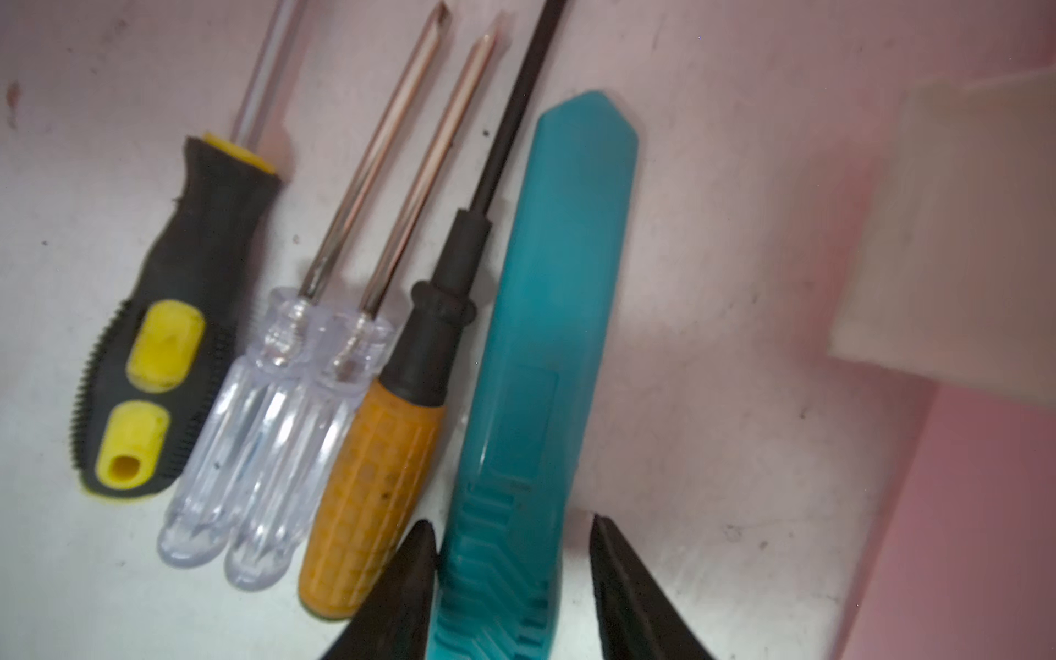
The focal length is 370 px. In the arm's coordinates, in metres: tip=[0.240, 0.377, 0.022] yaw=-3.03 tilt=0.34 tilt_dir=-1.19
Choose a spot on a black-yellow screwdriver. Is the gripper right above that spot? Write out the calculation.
Black-yellow screwdriver: pixel (163, 353)
Going straight down, the gripper lands at: (502, 540)
Error right in the image ≈ -0.074 m
Error up in the image ≈ 0.047 m
Image right, in the arm's axes = (cos(yaw), sin(yaw)) = (cos(-3.03), sin(-3.03)) = (-0.994, -0.111)
Image up, in the arm's axes = (-sin(yaw), cos(yaw)) = (0.111, -0.994)
Move = error right × image right + error up × image up = -0.074 × (-0.994, -0.111) + 0.047 × (0.111, -0.994) = (0.079, -0.039) m
Target = tip + move = (0.240, 0.377) + (0.079, -0.039) = (0.319, 0.338) m
Distance to move = √(0.079² + (-0.039)²) = 0.088 m
Lined up (within 0.02 m)? 0.088 ≥ 0.02, so no
